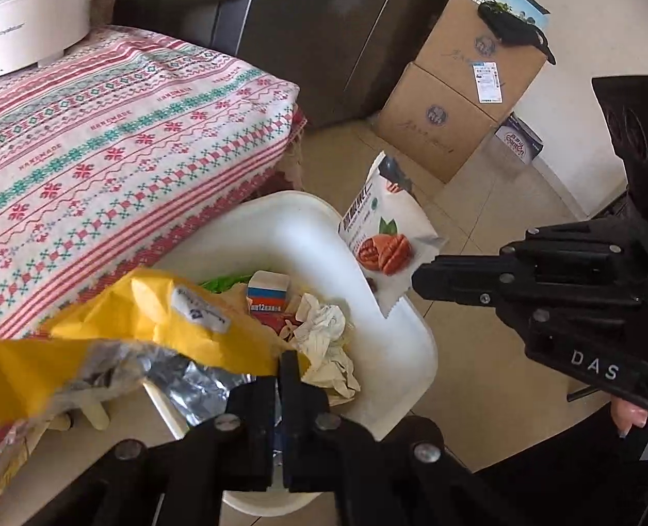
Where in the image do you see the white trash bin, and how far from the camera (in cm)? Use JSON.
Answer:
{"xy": [402, 368], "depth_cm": 28.5}

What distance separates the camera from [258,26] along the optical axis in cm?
38.6

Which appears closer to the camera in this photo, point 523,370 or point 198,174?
point 198,174

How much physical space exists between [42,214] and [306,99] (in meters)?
0.645

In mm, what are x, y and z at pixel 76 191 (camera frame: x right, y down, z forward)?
(-162, -52, 160)

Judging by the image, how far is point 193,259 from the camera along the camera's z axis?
0.882 feet

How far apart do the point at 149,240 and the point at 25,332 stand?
0.311ft

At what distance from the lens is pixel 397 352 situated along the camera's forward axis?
29.8 centimetres

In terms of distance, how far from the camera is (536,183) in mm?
1760

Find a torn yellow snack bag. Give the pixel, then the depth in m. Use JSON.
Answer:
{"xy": [139, 332], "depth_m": 0.089}

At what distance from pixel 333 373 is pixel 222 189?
0.202 meters

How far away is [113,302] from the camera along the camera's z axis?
88 millimetres

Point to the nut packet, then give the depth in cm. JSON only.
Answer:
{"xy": [384, 239], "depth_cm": 16.3}

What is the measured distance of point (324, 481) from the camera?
6.4 cm

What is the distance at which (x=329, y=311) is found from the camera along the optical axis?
31.3 centimetres

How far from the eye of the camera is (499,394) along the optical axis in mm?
619

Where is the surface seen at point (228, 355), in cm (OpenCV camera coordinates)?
(-2.9, 2.9, 9.2)

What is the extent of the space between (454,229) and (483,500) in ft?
3.004

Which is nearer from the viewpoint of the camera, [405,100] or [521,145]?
[405,100]

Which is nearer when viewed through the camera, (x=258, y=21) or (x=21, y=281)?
(x=21, y=281)
